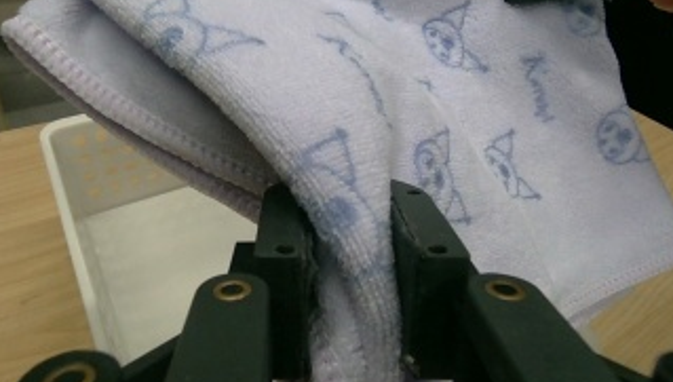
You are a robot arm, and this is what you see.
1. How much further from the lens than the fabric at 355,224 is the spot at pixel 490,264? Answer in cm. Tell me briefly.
Estimated 3.7 cm.
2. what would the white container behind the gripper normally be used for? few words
Storing or carrying small items
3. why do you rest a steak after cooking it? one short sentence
Resting helps the meat hold on to its juices when you cut it.
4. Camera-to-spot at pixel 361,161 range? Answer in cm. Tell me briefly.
Its depth is about 9.3 cm.
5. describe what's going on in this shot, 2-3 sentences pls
A black two-jaw gripper is pinching a pale lilac cloth printed with blue cartoon faces. Behind it, a white plastic basket with a perforated side sits on a light wood-look surface.
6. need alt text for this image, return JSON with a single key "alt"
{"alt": "Black gripper jaws holding a pale, blue-patterned cloth near a white basket on a wooden surface"}
